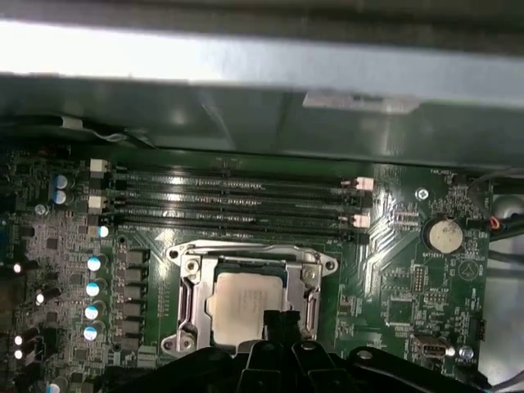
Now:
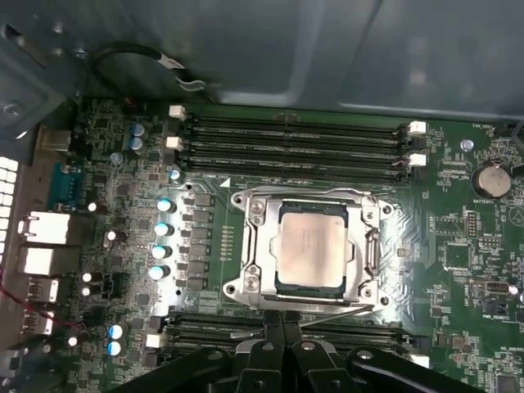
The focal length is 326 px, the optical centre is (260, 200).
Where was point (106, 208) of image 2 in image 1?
[36, 263]
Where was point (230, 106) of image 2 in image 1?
[163, 150]
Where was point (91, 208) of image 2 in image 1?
[17, 269]
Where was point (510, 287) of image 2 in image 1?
[447, 350]
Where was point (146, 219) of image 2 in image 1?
[79, 274]
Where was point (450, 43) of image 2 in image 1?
[384, 132]
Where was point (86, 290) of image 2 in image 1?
[18, 353]
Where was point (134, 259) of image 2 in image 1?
[70, 315]
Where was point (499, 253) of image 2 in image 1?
[444, 308]
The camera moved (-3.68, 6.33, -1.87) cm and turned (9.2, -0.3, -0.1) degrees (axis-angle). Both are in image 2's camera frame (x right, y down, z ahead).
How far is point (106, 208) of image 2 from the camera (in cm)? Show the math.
Match in image 1: (36, 263)
Lens distortion: small
Corrected for the turn = (36, 263) rotated by (-9.2, 0.3, 0.1) degrees = (28, 319)
Disparity in y = 319 - 208 = 111 px
Pixels from centre = 319 - 200 = 119 px
Depth = (focal length * move down - pixels from centre * move ahead) / disparity = (326 * 6.33 - 119 * (-1.87)) / 111 = (2063.58 - (-222.53)) / 111 = 2286.11 / 111 = 20.6 cm
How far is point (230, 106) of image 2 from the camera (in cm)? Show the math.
Match in image 1: (163, 150)
Lens distortion: small
Corrected for the turn = (163, 150) rotated by (-9.2, 0.3, 0.1) degrees = (166, 203)
Disparity in y = 203 - 106 = 97 px
Pixels from centre = 203 - 200 = 3 px
Depth = (focal length * move down - pixels from centre * move ahead) / disparity = (326 * 6.33 - 3 * (-1.87)) / 97 = (2063.58 - (-5.61)) / 97 = 2069.19 / 97 = 21.3 cm
